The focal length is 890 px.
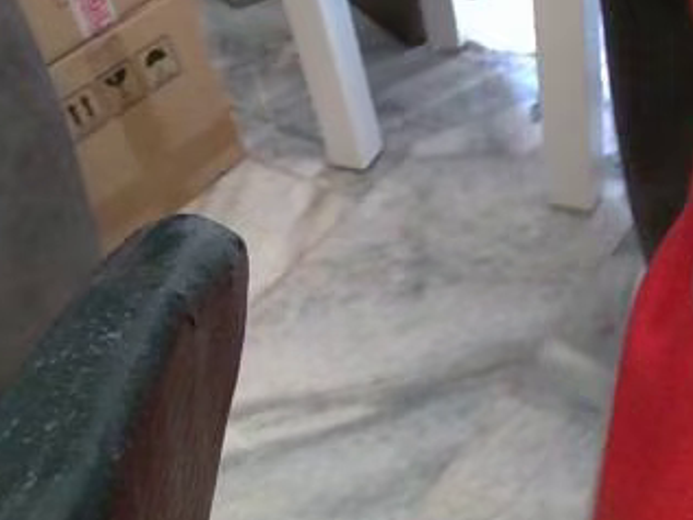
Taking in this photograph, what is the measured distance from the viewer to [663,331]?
381 millimetres

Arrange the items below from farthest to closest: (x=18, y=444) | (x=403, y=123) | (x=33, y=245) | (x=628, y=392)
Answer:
(x=403, y=123) → (x=33, y=245) → (x=628, y=392) → (x=18, y=444)

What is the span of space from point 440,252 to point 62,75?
1.399ft

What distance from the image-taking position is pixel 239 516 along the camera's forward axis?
763 millimetres

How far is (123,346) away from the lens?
0.07 m

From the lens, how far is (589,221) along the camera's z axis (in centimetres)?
91.2

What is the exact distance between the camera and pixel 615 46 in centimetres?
49.8

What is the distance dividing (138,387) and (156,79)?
0.96 meters

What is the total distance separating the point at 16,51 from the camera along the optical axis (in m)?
0.66

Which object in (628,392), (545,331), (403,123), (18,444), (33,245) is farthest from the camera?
(403,123)

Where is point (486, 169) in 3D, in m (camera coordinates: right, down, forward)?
(0.161, -0.105, 1.004)

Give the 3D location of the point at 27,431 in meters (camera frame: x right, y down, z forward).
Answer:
(-0.022, 0.012, 0.063)

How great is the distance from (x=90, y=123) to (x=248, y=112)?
0.931 feet

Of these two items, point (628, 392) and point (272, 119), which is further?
point (272, 119)

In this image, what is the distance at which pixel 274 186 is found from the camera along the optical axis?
1.06 meters

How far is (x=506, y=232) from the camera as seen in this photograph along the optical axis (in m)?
0.93

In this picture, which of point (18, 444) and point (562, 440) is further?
point (562, 440)

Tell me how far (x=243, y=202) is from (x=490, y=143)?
0.30 m

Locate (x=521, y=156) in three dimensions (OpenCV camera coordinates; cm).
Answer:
(20.2, -12.0, 100.6)

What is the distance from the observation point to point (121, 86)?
0.96 m

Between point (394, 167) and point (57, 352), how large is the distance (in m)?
0.98

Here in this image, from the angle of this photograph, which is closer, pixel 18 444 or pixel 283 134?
pixel 18 444

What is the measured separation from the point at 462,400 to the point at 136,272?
73.4 cm
